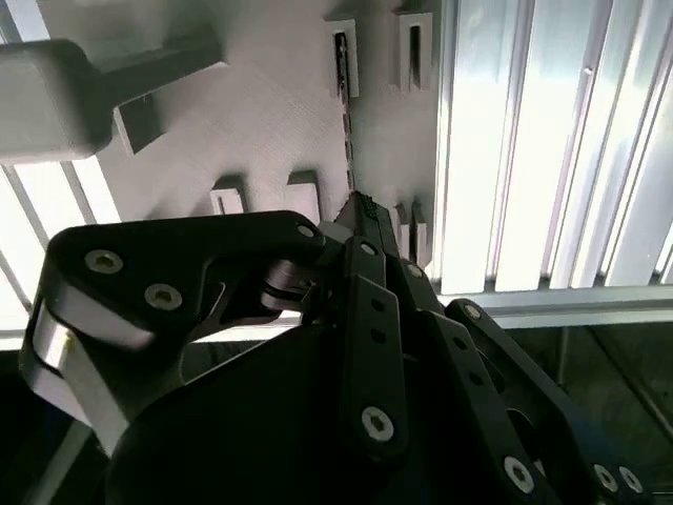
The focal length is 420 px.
[request] the depth at point (x=585, y=225)? (Unit: inches) Write numbers in words.
[reply] Eleven inches
[request] Any idea how far point (x=561, y=179) is from point (x=525, y=100)? (Unit: inches) Write numbers in words.
[reply] Two inches
[request] Pick the nearer of point (x=464, y=357) and point (x=241, y=198).
[reply] Point (x=464, y=357)
[request] what's the real distance point (x=585, y=225) to point (x=464, y=357)
(Unit: inches) Write numbers in words.
[reply] Nine inches
